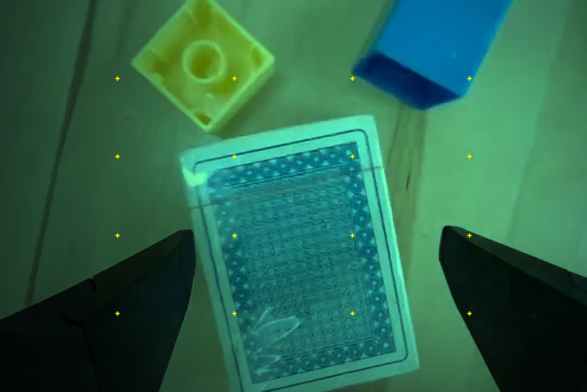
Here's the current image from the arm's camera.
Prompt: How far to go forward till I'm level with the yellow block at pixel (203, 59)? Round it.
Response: ~3 cm.

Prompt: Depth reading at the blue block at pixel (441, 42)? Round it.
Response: ~11 cm.

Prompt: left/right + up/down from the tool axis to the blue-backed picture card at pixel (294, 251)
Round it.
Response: Left by 1 cm / down by 0 cm.

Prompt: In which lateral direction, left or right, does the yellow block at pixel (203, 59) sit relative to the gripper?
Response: Left.

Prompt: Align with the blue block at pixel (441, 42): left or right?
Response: Right.

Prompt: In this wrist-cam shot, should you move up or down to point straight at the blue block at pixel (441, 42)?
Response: Up.

